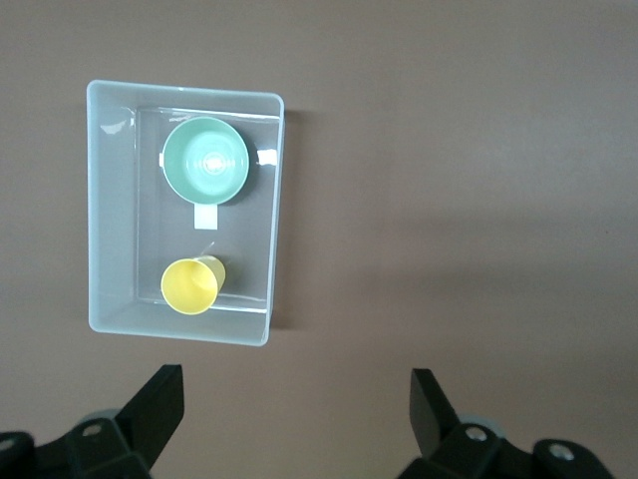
How far are you from the cup @ 191,279? Measure from the fingertips. about 439mm
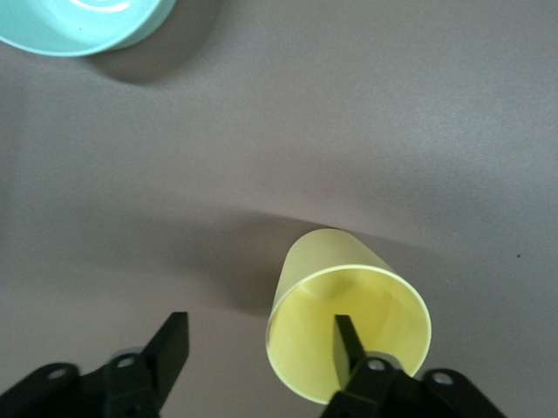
How far are you from the bowl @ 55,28? Measure from the fingertips. about 202mm
